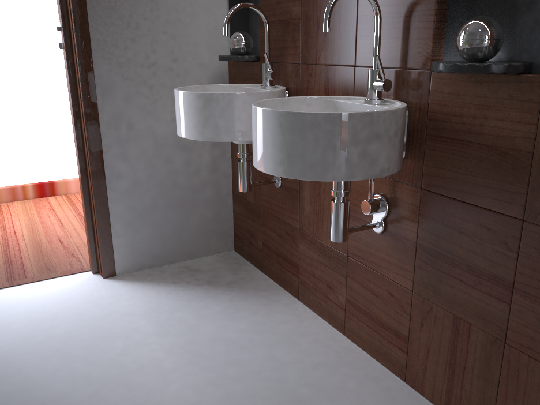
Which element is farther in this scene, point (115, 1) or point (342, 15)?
point (115, 1)

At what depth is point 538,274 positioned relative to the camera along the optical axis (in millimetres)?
1138

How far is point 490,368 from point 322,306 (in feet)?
2.50

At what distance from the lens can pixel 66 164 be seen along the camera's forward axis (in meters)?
3.66

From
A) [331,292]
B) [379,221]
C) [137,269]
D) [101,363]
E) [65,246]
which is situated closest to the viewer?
[379,221]

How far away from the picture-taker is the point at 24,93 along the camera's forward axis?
135 inches

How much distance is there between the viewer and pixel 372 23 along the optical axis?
1.49m

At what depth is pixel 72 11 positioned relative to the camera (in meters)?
2.02

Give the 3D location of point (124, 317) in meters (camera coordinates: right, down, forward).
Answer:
(-0.57, 0.45, 2.01)

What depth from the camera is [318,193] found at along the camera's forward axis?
1880 mm

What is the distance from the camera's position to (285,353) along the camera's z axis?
69.6 inches

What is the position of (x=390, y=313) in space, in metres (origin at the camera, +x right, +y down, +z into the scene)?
(0.38, 0.35, 1.62)

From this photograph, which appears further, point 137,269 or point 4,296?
point 137,269

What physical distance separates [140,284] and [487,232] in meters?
1.56

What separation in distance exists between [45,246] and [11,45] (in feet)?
4.75

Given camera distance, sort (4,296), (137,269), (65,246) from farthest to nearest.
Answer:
1. (65,246)
2. (137,269)
3. (4,296)

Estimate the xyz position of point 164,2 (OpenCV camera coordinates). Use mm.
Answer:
(-448, -849, 2179)

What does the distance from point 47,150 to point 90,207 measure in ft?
4.96

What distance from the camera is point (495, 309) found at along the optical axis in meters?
1.26

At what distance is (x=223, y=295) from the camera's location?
7.17 feet

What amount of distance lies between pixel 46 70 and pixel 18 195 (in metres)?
0.87

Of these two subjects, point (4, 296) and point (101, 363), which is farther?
point (4, 296)

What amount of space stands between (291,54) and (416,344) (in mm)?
1103
